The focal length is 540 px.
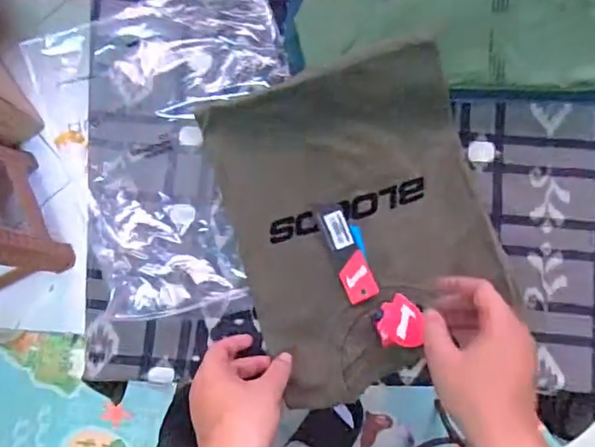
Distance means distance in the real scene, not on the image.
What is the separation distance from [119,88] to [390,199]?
346 mm

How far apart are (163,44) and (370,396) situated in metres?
1.00

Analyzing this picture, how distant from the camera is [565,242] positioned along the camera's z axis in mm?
622

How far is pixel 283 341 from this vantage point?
605 mm

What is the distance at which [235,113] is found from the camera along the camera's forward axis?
61.7cm

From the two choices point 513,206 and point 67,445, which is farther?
point 67,445

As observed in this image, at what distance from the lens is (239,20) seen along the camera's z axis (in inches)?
25.61

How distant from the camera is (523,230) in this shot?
0.63 meters

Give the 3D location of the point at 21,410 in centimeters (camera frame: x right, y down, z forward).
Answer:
(-69.9, 47.2, 132.4)

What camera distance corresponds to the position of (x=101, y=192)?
2.044 ft

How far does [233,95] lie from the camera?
2.050 feet

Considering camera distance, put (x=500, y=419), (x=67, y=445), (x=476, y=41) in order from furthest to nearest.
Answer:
(x=67, y=445)
(x=476, y=41)
(x=500, y=419)

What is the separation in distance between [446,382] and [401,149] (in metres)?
0.26

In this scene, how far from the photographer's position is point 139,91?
2.113ft

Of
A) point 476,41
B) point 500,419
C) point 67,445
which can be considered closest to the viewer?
point 500,419

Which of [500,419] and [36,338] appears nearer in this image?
[500,419]

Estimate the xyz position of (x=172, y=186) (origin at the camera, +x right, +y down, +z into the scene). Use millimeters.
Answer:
(-148, -43, 626)

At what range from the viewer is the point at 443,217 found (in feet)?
2.01

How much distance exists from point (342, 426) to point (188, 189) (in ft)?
2.94

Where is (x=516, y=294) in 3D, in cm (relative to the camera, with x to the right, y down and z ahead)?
(24.0, 7.8, 59.9)

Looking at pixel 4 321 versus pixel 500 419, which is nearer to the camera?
pixel 500 419

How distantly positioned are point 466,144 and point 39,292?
115.5 centimetres

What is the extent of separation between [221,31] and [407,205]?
309 mm
